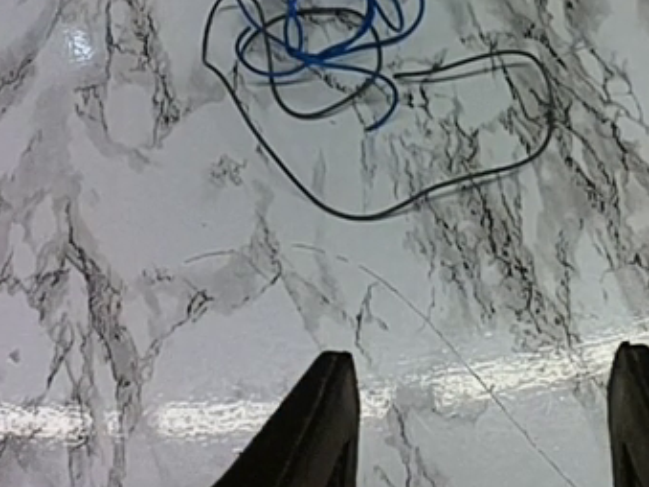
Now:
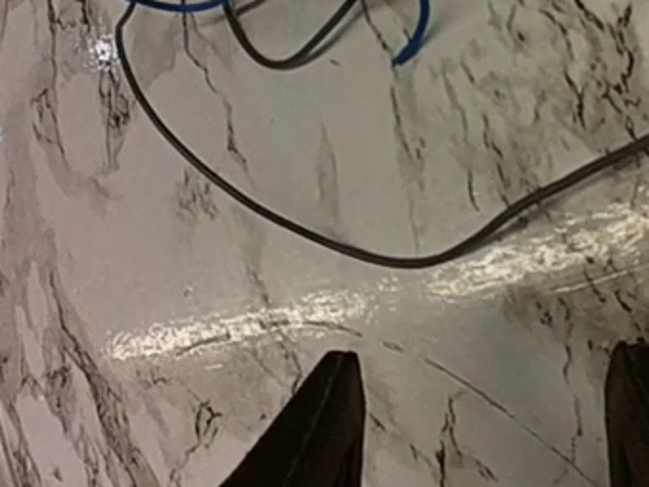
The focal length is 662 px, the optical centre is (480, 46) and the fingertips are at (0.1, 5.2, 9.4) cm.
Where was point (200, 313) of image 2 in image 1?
[212, 237]
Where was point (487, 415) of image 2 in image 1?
[387, 295]
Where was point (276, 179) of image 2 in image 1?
[288, 170]
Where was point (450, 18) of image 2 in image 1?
[397, 117]
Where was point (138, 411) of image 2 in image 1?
[135, 300]
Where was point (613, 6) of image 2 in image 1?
[470, 128]
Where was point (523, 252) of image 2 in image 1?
[415, 218]
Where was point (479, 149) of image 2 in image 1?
[402, 173]
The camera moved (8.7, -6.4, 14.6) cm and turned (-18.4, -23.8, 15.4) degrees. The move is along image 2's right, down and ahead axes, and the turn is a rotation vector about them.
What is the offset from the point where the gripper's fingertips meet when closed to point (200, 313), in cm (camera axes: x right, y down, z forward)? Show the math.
In image 1: (212, 237)
Lens distortion: large, but it mostly cancels out here
With the camera's turn undone = (212, 237) rotated by (18.4, 23.8, -15.4) degrees = (530, 36)
Shift in x = 530 - 200 = 330 px
Pixels from centre = 530 - 480 = 50 px
Depth = (focal length * move right - pixels from centre * move ahead) / shift = (662 * 8.7 - 50 * 14.6) / 330 = (5759.4 - 730) / 330 = 5029.4 / 330 = 15.2 cm
Right of the camera: about -7.3 cm
Down from the camera: about 6.9 cm
Offset = (right, down, depth) - fingertips = (-7.3, 6.9, 15.2) - (0.1, 5.2, 9.4) = (-7.4, 1.7, 5.8) cm
Between the fingers? no
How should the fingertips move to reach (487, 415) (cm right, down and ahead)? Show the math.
In image 1: (387, 295)
Lens distortion: large, but it mostly cancels out here
With the camera's turn undone = (387, 295) rotated by (18.4, 23.8, -15.4) degrees = (704, 55)
Shift in y = 55 - 415 = -360 px
Pixels from centre = 55 - 46 = 9 px
Depth = (focal length * move down - pixels from centre * move ahead) / shift = (662 * (-6.4) - 9 * 14.6) / (-360) = (-4236.8 - 131.4) / (-360) = -4368.2 / (-360) = 12.1 cm
Right of the camera: about 0.1 cm
Down from the camera: about 7.5 cm
Offset = (right, down, depth) - fingertips = (0.1, 7.5, 12.1) - (0.1, 5.2, 9.4) = (0.0, 2.3, 2.7) cm
Between the fingers? no
